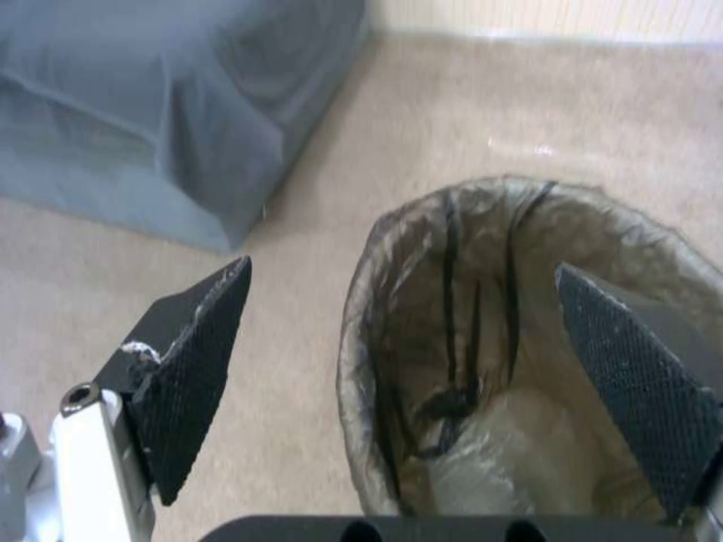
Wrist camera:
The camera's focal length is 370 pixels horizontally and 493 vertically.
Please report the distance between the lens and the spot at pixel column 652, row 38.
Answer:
924 mm
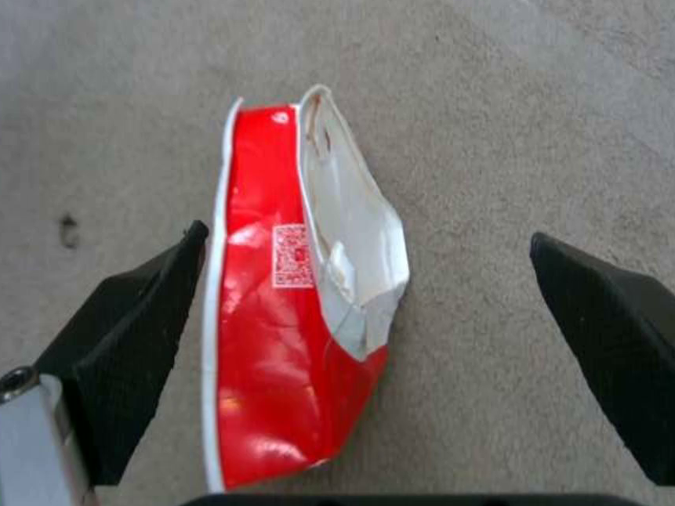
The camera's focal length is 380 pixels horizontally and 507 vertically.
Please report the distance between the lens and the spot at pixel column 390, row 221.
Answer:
195 mm
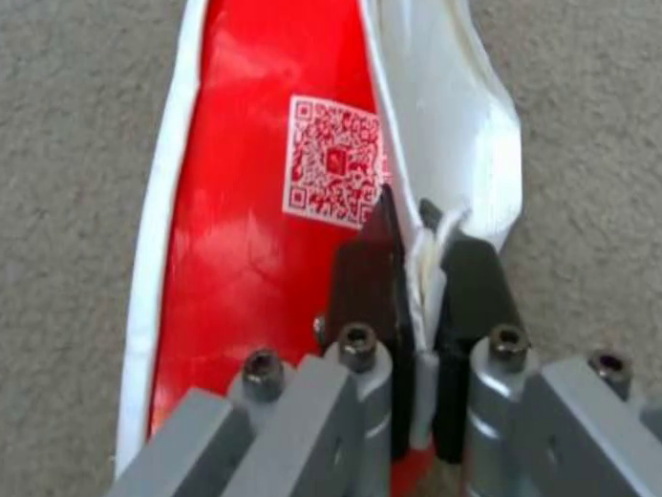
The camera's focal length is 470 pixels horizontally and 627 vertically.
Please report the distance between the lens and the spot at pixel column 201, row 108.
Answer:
146 mm
